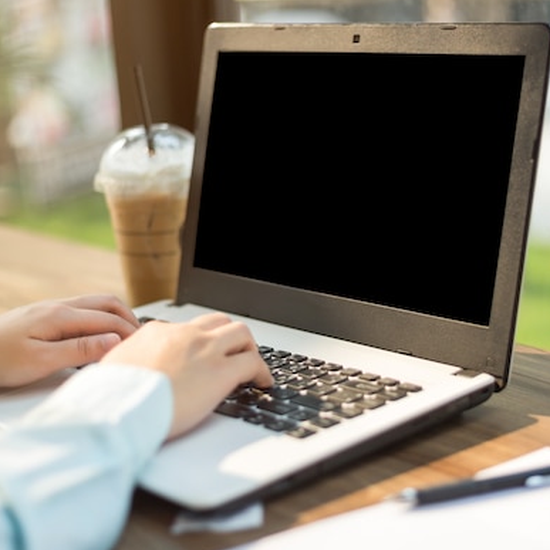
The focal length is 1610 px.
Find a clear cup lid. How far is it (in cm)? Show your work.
Pixel: (147, 165)
Endpoints: (95, 175), (192, 149)
Apparent span = √((192 − 95)² + (175 − 149)²) = 100 px
Real span ≈ 8.8 cm
Distance from the camera = focal length × real span / apparent span = 1610 × 8.8 / 100 = 141.7 cm
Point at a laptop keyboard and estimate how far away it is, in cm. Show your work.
Pixel: (310, 394)
Endpoints: (218, 407), (421, 387)
Apparent span = √((421 − 218)² + (407 − 387)²) = 204 px
Real span ≈ 14.3 cm
Distance from the camera = focal length × real span / apparent span = 1610 × 14.3 / 204 = 112.9 cm
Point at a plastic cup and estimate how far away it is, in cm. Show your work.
Pixel: (148, 206)
Endpoints: (147, 303), (151, 125)
Apparent span = √((151 − 147)² + (303 − 125)²) = 178 px
Real span ≈ 15.8 cm
Distance from the camera = focal length × real span / apparent span = 1610 × 15.8 / 178 = 142.9 cm
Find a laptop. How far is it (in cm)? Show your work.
Pixel: (347, 240)
Endpoints: (189, 505), (475, 27)
Apparent span = √((475 − 189)² + (505 − 27)²) = 557 px
Real span ≈ 41.8 cm
Distance from the camera = focal length × real span / apparent span = 1610 × 41.8 / 557 = 120.8 cm
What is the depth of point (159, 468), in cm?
103.4
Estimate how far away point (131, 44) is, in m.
1.770
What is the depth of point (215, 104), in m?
1.365
